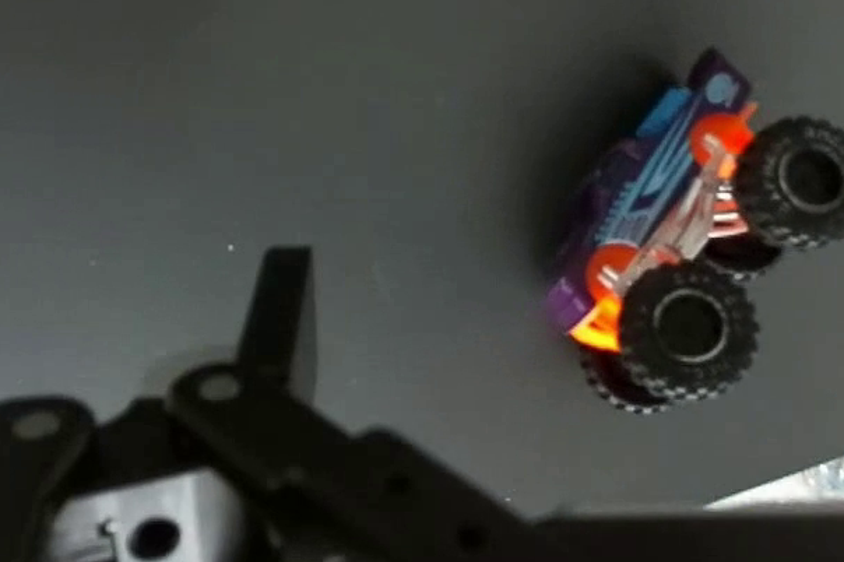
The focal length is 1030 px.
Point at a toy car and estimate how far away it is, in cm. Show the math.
Location: (709, 195)
Edge pixels: (588, 377), (784, 119)
Apparent size = √((784 − 588)² + (377 − 119)²) = 324 px
True size ≈ 7.1 cm
Distance from the camera = focal length × true size / apparent size = 1030 × 7.1 / 324 = 22.6 cm
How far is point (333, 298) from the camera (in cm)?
21.5
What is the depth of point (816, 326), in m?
0.29
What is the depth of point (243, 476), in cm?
10.0
